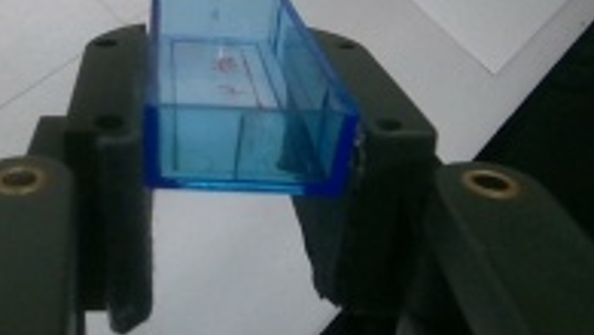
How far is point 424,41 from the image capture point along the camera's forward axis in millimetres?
250

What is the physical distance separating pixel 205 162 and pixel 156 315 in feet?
0.308

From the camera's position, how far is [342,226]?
0.095m

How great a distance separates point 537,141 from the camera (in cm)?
26.4

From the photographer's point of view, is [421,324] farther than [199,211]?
No

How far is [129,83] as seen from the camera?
9.5 centimetres

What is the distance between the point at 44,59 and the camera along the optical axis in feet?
0.619

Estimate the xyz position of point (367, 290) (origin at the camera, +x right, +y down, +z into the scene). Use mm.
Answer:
(9, 17, 97)

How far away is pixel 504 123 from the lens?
24.7 centimetres

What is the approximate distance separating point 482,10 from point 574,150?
0.062 m

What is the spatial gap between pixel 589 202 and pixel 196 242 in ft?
0.495

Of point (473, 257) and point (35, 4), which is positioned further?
point (35, 4)

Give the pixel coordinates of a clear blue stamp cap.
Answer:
[239,89]

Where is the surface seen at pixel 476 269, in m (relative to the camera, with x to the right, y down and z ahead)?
(0.018, 0.010, 0.072)

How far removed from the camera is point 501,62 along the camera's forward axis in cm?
25.9

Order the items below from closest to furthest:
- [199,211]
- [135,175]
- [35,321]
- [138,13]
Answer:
[35,321] < [135,175] < [199,211] < [138,13]

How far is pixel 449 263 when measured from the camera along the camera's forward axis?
80 millimetres

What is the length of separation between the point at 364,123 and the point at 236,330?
0.339 ft
